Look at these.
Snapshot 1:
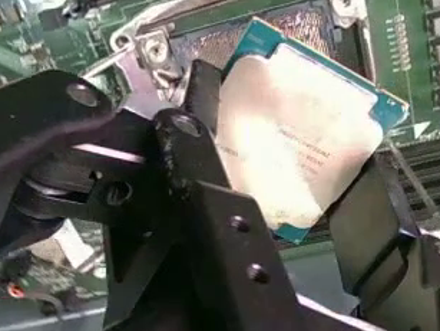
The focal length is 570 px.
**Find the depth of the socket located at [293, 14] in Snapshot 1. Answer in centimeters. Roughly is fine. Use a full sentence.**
The camera sees the socket located at [293, 14] in Snapshot 1 at a depth of 20cm.

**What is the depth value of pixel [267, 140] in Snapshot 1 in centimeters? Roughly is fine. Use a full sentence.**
The distance between the camera and pixel [267, 140] in Snapshot 1 comes out to 14cm.

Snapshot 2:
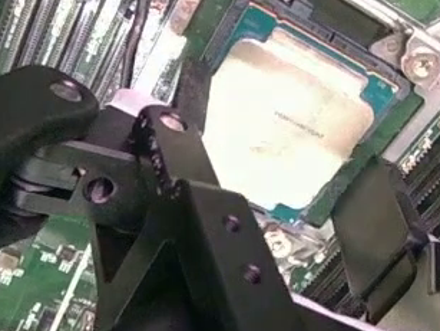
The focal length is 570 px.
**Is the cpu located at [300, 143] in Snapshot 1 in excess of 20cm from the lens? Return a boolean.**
false

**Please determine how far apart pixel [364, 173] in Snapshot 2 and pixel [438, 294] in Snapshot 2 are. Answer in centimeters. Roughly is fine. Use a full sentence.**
Going straight from pixel [364, 173] in Snapshot 2 to pixel [438, 294] in Snapshot 2 covers 5cm.

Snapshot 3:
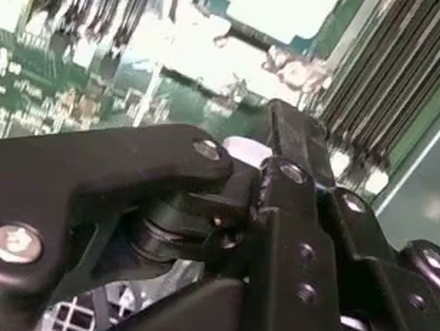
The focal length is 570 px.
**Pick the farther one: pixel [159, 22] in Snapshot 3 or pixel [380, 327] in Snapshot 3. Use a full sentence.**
Of the two, pixel [159, 22] in Snapshot 3 and pixel [380, 327] in Snapshot 3, the farther is pixel [159, 22] in Snapshot 3.

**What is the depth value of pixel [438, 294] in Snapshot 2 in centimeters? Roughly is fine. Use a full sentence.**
The distance between the camera and pixel [438, 294] in Snapshot 2 comes out to 10cm.

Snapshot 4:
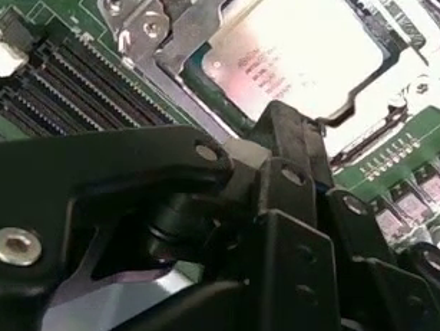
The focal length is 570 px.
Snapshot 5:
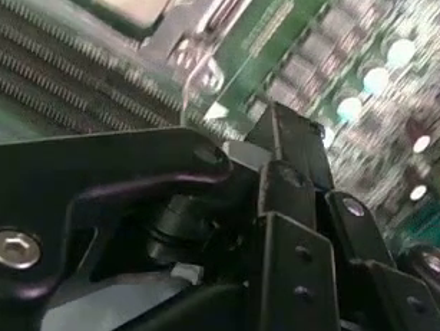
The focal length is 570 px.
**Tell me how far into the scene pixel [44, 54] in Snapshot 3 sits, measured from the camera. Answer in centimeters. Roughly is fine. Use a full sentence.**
Pixel [44, 54] in Snapshot 3 is at a depth of 24cm.

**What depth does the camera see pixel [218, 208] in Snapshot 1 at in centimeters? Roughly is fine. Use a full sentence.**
Relative to the camera, pixel [218, 208] in Snapshot 1 sits at a depth of 9cm.

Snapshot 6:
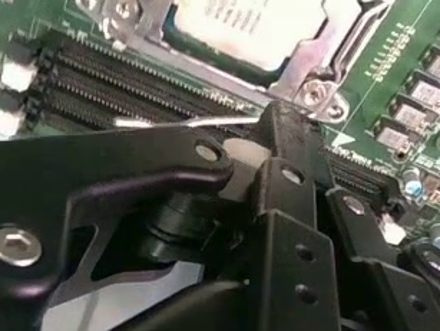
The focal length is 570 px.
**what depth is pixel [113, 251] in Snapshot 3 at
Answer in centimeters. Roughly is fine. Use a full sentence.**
By my estimate, pixel [113, 251] in Snapshot 3 is 11cm from the camera.

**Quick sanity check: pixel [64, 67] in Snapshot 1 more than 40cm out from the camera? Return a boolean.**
false

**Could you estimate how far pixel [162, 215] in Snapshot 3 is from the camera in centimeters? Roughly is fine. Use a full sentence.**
By my estimate, pixel [162, 215] in Snapshot 3 is 11cm from the camera.

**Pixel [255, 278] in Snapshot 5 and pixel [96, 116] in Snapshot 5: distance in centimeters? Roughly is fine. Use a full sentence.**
The 3D distance between pixel [255, 278] in Snapshot 5 and pixel [96, 116] in Snapshot 5 comes to 15cm.

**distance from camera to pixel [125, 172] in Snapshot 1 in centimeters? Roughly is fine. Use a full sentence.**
The estimated depth of pixel [125, 172] in Snapshot 1 from the camera is 11cm.

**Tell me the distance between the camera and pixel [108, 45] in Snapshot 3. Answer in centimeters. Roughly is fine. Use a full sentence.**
Pixel [108, 45] in Snapshot 3 sits 23cm from the camera.

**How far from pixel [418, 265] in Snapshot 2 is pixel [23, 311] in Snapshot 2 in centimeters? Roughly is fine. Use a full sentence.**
Going straight from pixel [23, 311] in Snapshot 2 to pixel [418, 265] in Snapshot 2 covers 15cm.

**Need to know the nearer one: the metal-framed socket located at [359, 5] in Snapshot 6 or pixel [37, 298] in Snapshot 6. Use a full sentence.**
Between pixel [37, 298] in Snapshot 6 and the metal-framed socket located at [359, 5] in Snapshot 6, the nearer to the camera turns out to be pixel [37, 298] in Snapshot 6.

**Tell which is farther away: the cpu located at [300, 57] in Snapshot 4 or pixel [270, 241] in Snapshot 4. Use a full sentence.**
Out of the cpu located at [300, 57] in Snapshot 4 and pixel [270, 241] in Snapshot 4, the one further from the camera is the cpu located at [300, 57] in Snapshot 4.

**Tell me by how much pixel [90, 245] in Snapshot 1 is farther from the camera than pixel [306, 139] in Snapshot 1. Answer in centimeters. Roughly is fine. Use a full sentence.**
The front-to-back separation from pixel [306, 139] in Snapshot 1 back to pixel [90, 245] in Snapshot 1 is 13cm.

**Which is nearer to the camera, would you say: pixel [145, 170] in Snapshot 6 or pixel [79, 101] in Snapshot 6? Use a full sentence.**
The nearer to the camera, of pixel [145, 170] in Snapshot 6 and pixel [79, 101] in Snapshot 6, is pixel [145, 170] in Snapshot 6.

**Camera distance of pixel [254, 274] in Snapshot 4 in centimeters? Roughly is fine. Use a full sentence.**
The z-distance from the camera to pixel [254, 274] in Snapshot 4 is 9cm.

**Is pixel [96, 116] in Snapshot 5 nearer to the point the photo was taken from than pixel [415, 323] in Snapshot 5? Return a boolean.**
false

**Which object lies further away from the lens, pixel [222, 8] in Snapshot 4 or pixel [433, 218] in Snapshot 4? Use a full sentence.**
Of pixel [222, 8] in Snapshot 4 and pixel [433, 218] in Snapshot 4, the camera is farther from pixel [433, 218] in Snapshot 4.

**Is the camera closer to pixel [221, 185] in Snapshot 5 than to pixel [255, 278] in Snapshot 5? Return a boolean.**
false

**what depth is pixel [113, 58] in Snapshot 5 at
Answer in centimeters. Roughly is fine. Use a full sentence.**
The image puts pixel [113, 58] in Snapshot 5 at a depth of 21cm.

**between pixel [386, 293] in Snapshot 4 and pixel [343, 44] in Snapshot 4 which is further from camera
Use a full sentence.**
Given pixel [386, 293] in Snapshot 4 and pixel [343, 44] in Snapshot 4, the farther one from the lens is pixel [343, 44] in Snapshot 4.

